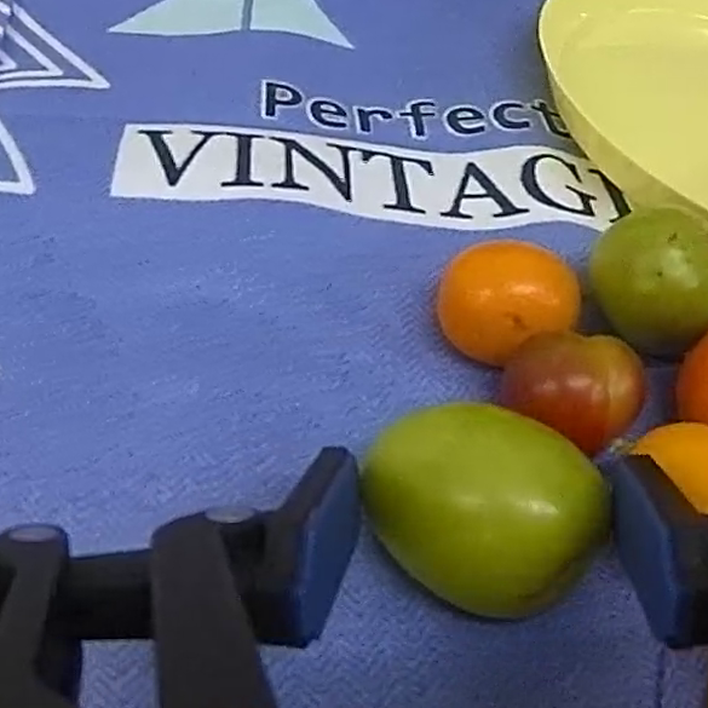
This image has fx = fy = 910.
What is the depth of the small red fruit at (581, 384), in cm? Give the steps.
Actual span: about 3.0 cm
Endpoints: (519, 348), (636, 416)
Apparent span = sqrt((636 - 519)^2 + (416 - 348)^2) = 135 px
Depth = focal length * actual span / apparent span = 910 * 3.0 / 135 = 20.2 cm
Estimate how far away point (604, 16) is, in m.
0.355
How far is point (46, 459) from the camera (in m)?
0.168
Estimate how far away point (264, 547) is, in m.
0.107
